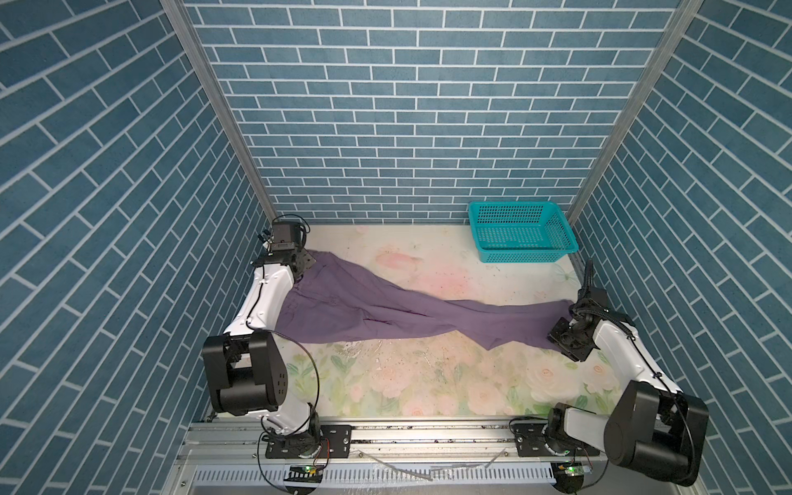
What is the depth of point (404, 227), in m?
1.237
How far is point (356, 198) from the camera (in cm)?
117.0
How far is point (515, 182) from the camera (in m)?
1.116
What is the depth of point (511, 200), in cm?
118.7
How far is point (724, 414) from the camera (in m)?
0.649
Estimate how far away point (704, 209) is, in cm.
68.8
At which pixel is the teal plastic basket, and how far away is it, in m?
(512, 231), 1.217 m
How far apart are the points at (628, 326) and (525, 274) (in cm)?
52.5
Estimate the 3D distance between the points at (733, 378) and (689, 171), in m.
0.466
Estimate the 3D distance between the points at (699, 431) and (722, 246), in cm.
44.7
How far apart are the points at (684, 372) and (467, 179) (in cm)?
81.0
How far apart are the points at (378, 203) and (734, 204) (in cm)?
98.0
